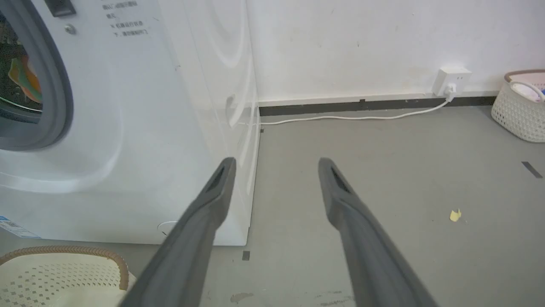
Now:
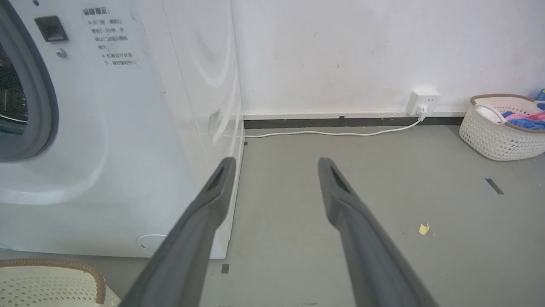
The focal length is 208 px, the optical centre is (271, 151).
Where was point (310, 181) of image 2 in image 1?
hidden
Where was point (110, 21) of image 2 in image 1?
out of view
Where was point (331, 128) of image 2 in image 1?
[351, 112]
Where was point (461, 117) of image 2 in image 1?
[493, 97]
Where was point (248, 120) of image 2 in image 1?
[264, 106]
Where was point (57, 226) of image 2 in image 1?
[80, 214]
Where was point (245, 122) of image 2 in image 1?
[261, 109]
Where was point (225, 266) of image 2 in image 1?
[245, 253]
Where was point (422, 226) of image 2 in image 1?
[453, 212]
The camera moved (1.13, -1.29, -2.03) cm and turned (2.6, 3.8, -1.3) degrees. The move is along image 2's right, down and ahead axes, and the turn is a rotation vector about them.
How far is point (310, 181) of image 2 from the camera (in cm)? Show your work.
In image 1: hidden, so can't triangulate
Depth ≈ 66.0 cm
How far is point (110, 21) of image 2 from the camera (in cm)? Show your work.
In image 1: out of view, so can't triangulate
Depth ≈ 16.4 cm
